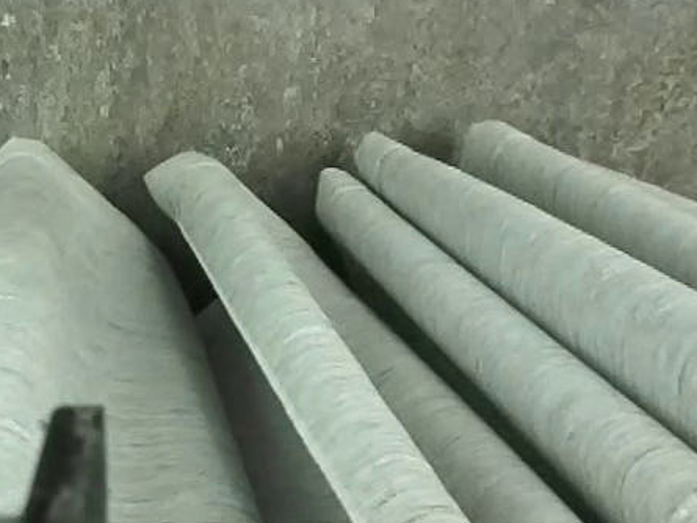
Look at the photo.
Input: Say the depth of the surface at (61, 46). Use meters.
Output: 1.326 meters.
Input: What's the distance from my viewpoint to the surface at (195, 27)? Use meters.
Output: It's 1.357 meters away.
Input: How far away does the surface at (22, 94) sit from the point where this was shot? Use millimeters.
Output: The surface at (22, 94) sits about 1327 millimeters away.
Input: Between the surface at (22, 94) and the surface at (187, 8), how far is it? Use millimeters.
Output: Estimated: 219 millimeters.
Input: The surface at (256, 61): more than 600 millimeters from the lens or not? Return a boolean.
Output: true
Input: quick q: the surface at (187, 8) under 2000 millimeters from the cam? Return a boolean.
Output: true
